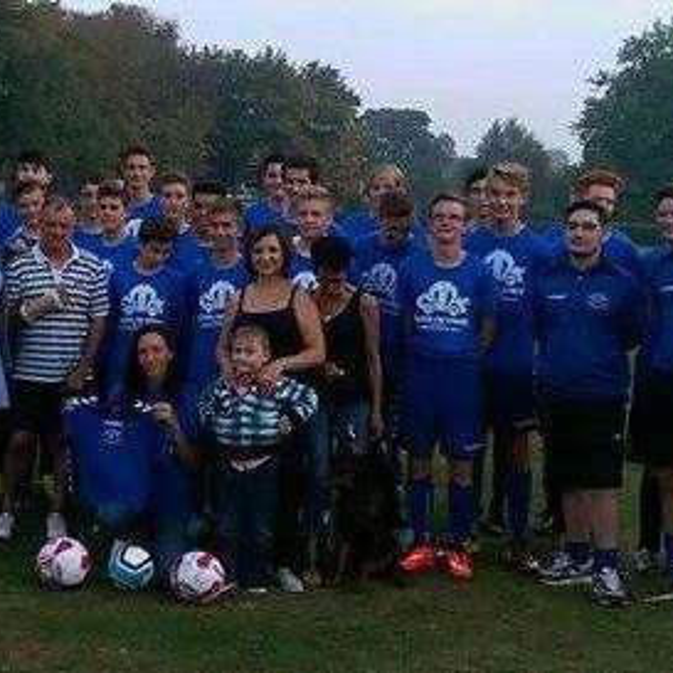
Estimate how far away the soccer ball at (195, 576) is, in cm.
673.4
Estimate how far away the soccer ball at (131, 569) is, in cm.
695.9
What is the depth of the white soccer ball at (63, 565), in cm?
693.0
